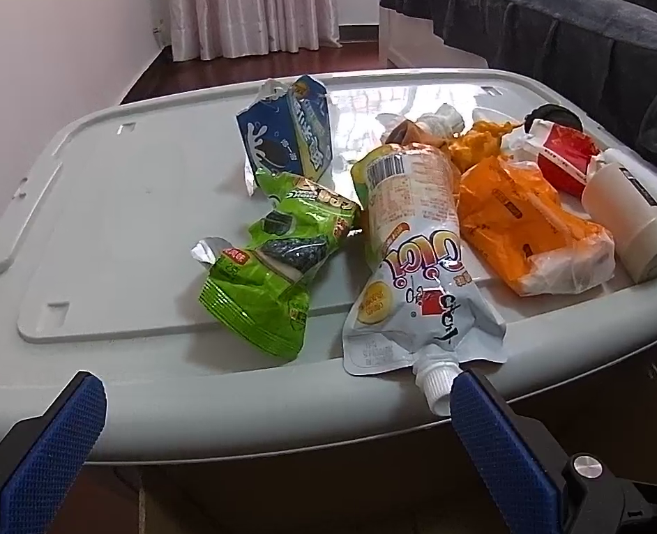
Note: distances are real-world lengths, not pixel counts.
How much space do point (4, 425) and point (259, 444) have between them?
5.37 inches

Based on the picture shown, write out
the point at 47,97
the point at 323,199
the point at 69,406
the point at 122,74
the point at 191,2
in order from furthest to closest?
the point at 191,2 > the point at 122,74 > the point at 47,97 > the point at 323,199 > the point at 69,406

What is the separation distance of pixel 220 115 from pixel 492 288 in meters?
0.349

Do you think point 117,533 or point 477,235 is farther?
point 117,533

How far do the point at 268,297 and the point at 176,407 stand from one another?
0.068 metres

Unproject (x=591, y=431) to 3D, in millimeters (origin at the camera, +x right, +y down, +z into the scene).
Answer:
(246, 150, 320)

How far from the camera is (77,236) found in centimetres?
28.9

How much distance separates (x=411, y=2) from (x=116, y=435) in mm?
1135

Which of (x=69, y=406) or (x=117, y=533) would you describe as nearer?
(x=69, y=406)

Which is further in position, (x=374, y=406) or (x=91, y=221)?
(x=91, y=221)

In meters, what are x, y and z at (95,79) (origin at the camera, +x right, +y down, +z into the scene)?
(-0.691, -0.573, 1.065)

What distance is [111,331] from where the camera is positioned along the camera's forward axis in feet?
0.713

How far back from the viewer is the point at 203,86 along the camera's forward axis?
64.71 inches

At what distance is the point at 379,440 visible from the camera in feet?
0.646

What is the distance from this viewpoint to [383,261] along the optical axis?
0.679ft

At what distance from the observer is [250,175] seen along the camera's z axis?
0.351 metres

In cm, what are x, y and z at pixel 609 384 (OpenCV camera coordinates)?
(23.9, 9.8, 29.5)

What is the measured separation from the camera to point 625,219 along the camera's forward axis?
23.5cm

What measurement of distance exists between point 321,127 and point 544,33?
17.44 inches

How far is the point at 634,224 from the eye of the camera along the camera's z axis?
0.750 ft

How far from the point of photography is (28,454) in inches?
2.50

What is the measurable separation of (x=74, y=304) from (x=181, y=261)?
7.6 cm

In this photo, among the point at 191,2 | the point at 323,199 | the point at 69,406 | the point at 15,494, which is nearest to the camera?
the point at 15,494
